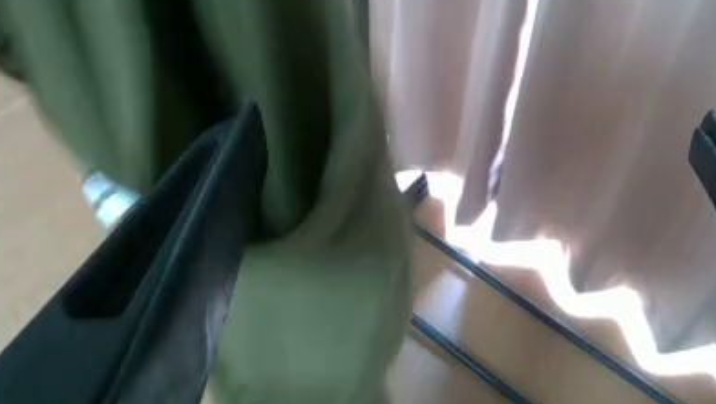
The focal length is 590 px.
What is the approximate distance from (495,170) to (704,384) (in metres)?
0.525

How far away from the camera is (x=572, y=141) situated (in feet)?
2.789

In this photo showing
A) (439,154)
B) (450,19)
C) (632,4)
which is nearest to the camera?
(632,4)

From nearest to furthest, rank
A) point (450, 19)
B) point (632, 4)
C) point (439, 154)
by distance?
point (632, 4), point (450, 19), point (439, 154)

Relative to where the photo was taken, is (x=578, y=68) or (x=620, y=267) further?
(x=620, y=267)

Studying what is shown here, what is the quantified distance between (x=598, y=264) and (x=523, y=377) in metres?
0.241

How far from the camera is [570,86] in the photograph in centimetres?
77.6

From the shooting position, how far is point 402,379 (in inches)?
42.16

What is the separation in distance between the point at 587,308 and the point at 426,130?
45.0 cm

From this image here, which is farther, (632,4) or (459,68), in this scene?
(459,68)

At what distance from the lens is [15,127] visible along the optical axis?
150.8cm

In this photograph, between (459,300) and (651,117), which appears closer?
(651,117)

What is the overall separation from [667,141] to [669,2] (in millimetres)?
201

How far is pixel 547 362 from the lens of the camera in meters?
1.051

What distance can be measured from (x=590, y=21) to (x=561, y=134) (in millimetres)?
215

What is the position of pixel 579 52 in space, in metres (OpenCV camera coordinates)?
(0.284, -0.192, 0.723)

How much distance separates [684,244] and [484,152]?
35.8 centimetres

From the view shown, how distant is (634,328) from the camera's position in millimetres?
1055

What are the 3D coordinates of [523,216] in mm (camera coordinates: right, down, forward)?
(310, 27, 1092)

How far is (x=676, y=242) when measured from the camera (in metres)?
0.852

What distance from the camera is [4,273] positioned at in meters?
1.312

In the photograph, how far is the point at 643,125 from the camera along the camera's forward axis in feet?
2.432

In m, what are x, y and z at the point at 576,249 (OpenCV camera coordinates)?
(0.399, 0.087, 1.054)
